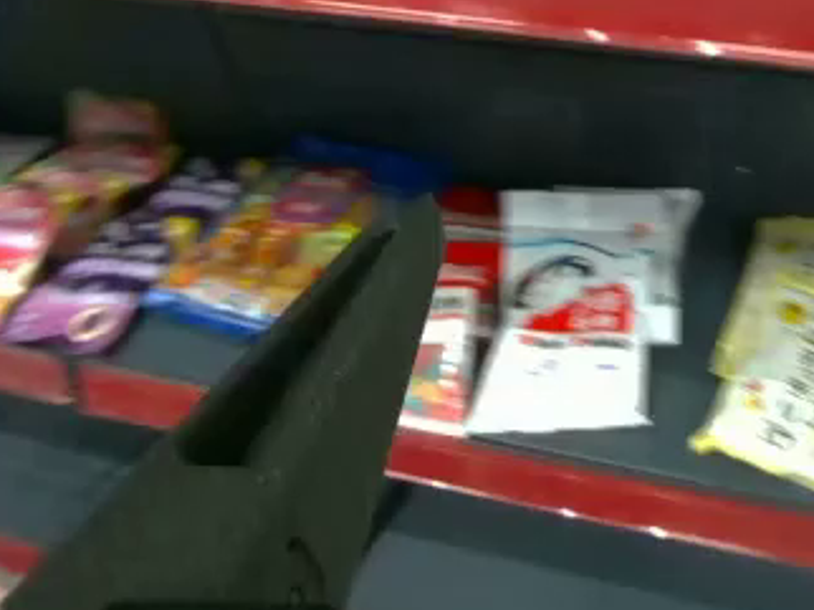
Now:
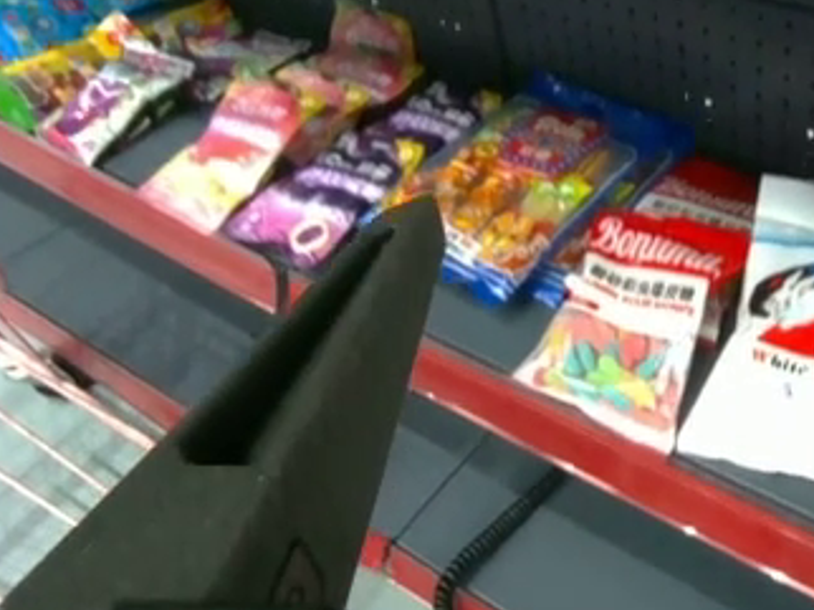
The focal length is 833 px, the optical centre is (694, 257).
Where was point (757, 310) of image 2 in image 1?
[517, 303]
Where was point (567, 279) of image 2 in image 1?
hidden
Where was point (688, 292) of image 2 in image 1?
[454, 301]
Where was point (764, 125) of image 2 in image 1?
[507, 147]
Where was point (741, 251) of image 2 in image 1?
[499, 258]
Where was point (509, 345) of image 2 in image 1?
hidden
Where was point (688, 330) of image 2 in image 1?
[464, 332]
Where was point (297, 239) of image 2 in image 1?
[78, 329]
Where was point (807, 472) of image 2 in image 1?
[581, 424]
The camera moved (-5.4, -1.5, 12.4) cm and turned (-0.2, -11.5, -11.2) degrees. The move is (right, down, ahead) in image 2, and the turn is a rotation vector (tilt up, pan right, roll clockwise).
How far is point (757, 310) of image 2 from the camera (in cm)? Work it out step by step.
In image 1: (517, 303)
Lens distortion: small
With the camera's turn undone = (517, 303) rotated by (0.2, 11.5, 11.2) degrees = (681, 281)
Parallax in x = 681 - 757 = -76 px
Pixels from centre = 681 - 694 = -13 px
Depth = (focal length * move right - pixels from centre * move ahead) / parallax = (833 * (-5.4) - (-13) * 12.4) / (-76) = (-4498.2 - (-161.2)) / (-76) = -4337 / (-76) = 57.1 cm
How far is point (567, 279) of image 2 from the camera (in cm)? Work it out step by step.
In image 1: hidden, so can't triangulate
Estimated depth ~ 65.2 cm
